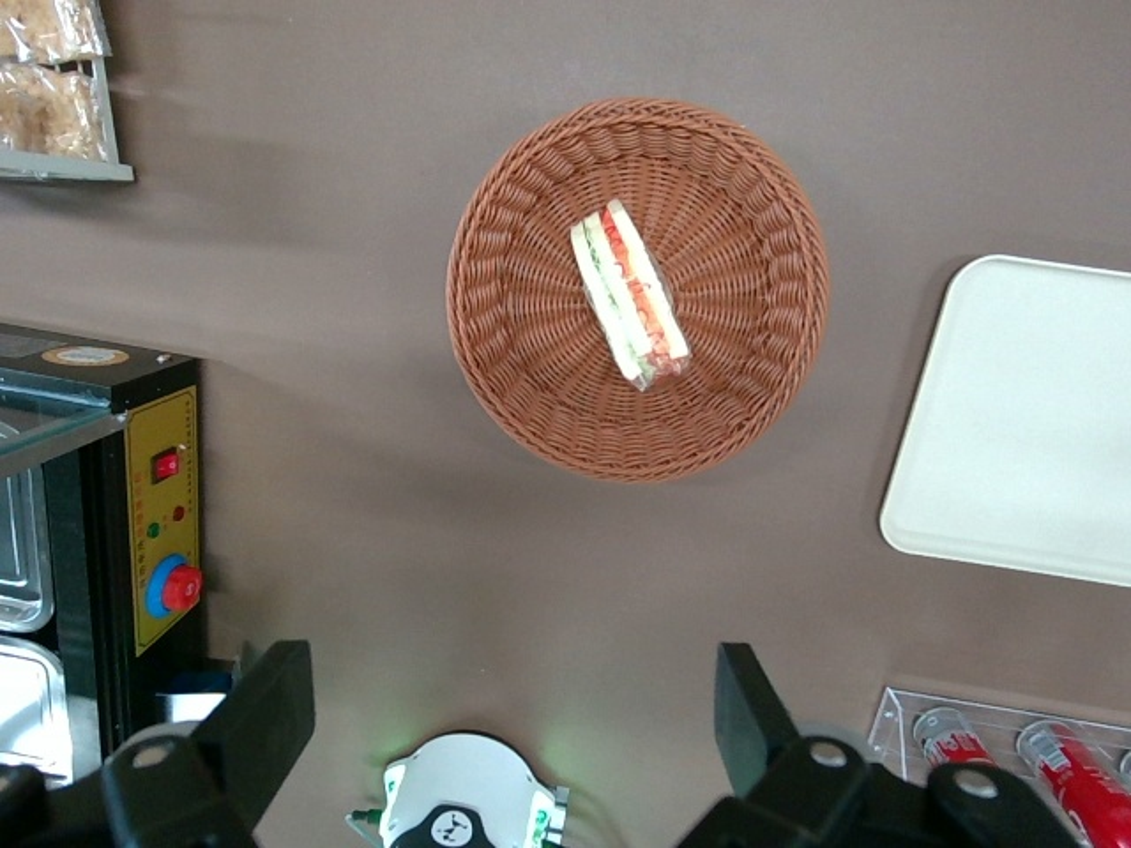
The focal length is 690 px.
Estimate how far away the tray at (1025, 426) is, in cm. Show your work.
True size ≈ 27.1 cm
Opposite edges: (1002, 567), (1044, 262)
Size in the image = √((1044 - 1002)² + (567 - 262)²) = 308 px
Distance from the camera = focal length × true size / size in the image = 690 × 27.1 / 308 = 60.7 cm
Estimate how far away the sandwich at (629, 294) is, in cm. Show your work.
True size ≈ 5.1 cm
Opposite edges: (595, 309), (662, 281)
Size in the image = √((662 - 595)² + (309 - 281)²) = 73 px
Distance from the camera = focal length × true size / size in the image = 690 × 5.1 / 73 = 48.2 cm
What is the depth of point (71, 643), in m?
0.57
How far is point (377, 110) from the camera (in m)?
0.55
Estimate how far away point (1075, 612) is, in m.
0.63
